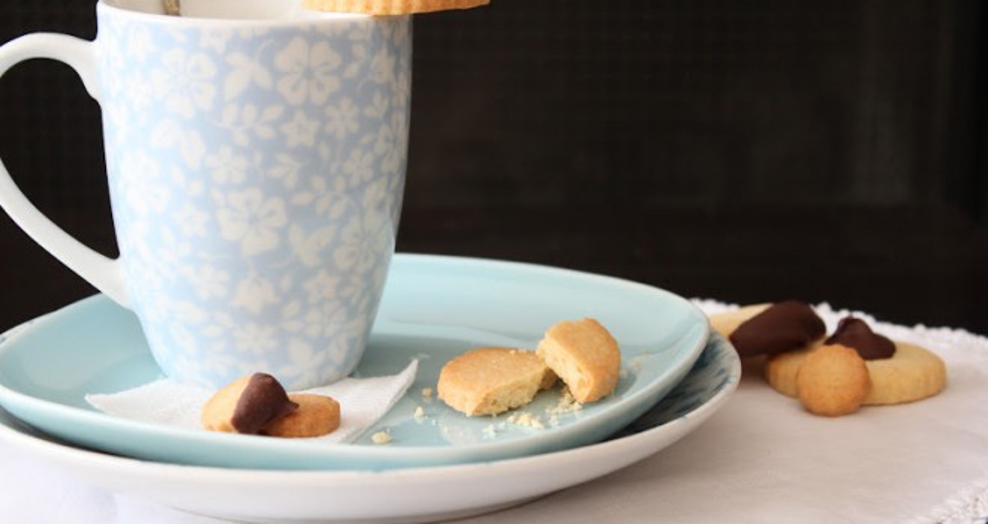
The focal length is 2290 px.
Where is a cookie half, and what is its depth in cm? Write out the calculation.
Location: (493, 381)
Edges: (436, 388), (554, 373)
Span in pixels = sqrt((554 - 436)^2 + (388 - 373)^2) = 119 px
True span ≈ 3.5 cm
Depth = focal length * true span / span in pixels = 2290 * 3.5 / 119 = 67.4 cm
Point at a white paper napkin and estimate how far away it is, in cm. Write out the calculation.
Location: (193, 397)
Edges: (92, 403), (403, 394)
Span in pixels = sqrt((403 - 92)^2 + (403 - 394)^2) = 311 px
True span ≈ 9.2 cm
Depth = focal length * true span / span in pixels = 2290 * 9.2 / 311 = 67.7 cm
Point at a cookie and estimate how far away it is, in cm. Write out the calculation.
Location: (882, 372)
Edges: (765, 366), (945, 375)
Span in pixels = sqrt((945 - 765)^2 + (375 - 366)^2) = 180 px
True span ≈ 5.8 cm
Depth = focal length * true span / span in pixels = 2290 * 5.8 / 180 = 73.8 cm
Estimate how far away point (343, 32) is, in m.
0.663
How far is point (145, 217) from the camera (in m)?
0.679
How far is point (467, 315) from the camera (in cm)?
76.7
